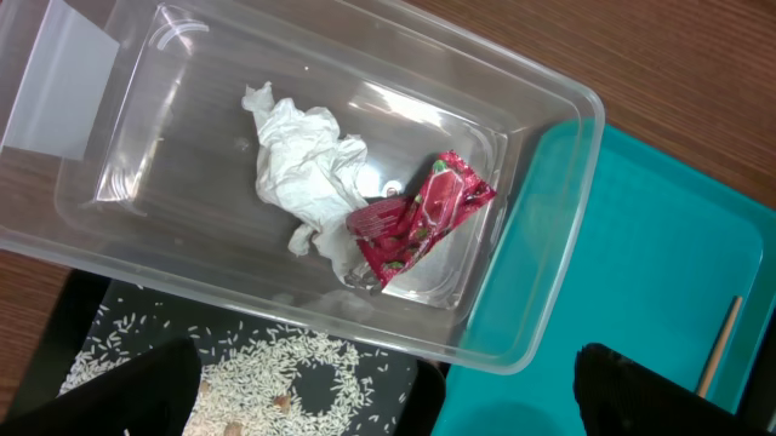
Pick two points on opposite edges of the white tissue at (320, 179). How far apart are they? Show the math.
Physical size ≈ 7.1 cm
Edge pixels: (256, 190), (357, 174)
Apparent size = sqrt((357 - 256)^2 + (190 - 174)^2) = 102 px
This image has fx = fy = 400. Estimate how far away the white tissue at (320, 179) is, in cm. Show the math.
Distance = focal length * physical size / apparent size = 400 * 7.1 / 102 = 27.8 cm
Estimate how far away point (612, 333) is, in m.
0.374
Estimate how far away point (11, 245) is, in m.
0.182
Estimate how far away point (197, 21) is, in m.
0.285
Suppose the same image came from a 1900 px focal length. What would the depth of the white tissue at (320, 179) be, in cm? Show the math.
Distance = focal length * physical size / apparent size = 1900 * 7.1 / 102 = 132.3 cm
